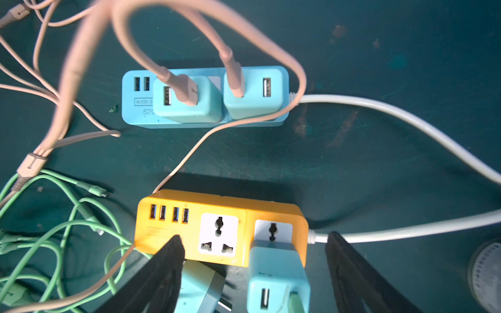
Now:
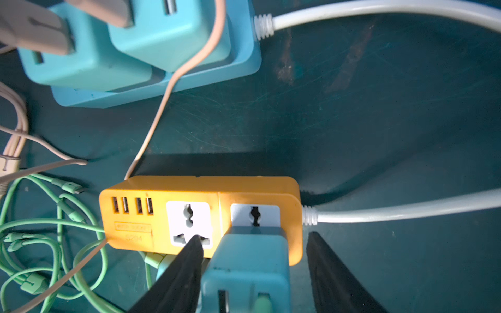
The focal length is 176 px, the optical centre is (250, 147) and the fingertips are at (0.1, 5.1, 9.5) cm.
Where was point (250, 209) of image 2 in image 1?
[270, 225]
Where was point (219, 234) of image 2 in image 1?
[242, 244]
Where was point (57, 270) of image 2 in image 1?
[56, 277]
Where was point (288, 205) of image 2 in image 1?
[299, 224]
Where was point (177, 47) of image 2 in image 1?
[257, 111]
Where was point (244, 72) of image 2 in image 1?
[275, 124]
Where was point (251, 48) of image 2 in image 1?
[287, 114]
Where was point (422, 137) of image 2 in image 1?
[384, 187]
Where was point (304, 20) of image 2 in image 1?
[318, 100]
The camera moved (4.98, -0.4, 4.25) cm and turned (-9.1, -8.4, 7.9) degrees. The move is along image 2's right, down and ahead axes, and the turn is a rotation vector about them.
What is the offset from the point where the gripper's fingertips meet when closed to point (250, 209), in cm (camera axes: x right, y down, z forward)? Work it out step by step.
Same point in image 1: (270, 225)
Lens distortion: small
Without the rotation = (270, 225) rotated by (9.1, 8.4, -7.9) degrees = (303, 190)
Disparity in x = 303 - 250 = 53 px
Pixels from centre = 303 - 250 = 53 px
Depth = (focal length * move right - pixels from centre * move ahead) / disparity = (176 * 4.98 - 53 * 4.25) / 53 = (876.48 - 225.25) / 53 = 651.23 / 53 = 12.3 cm
Right of the camera ≈ 0.0 cm
Down from the camera ≈ 4.0 cm
From the fingertips = (right, down, depth) - fingertips = (0.0, 4.0, 12.3) - (0.1, 5.1, 9.5) = (-0.1, -1.1, 2.8) cm
Would the fingertips close on that exact spot? no
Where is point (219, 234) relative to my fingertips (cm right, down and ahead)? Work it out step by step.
Same point in image 1: (242, 244)
Lens distortion: small
Without the rotation = (242, 244) rotated by (9.1, 8.4, -7.9) degrees = (278, 209)
Disparity in x = 278 - 219 = 59 px
Pixels from centre = 278 - 250 = 28 px
Depth = (focal length * move right - pixels from centre * move ahead) / disparity = (176 * 4.98 - 28 * 4.25) / 59 = (876.48 - 119) / 59 = 757.48 / 59 = 12.8 cm
Right of the camera ≈ -2.3 cm
Down from the camera ≈ 5.9 cm
From the fingertips = (right, down, depth) - fingertips = (-2.3, 5.9, 12.8) - (0.1, 5.1, 9.5) = (-2.4, 0.8, 3.3) cm
Would the fingertips close on that exact spot? no
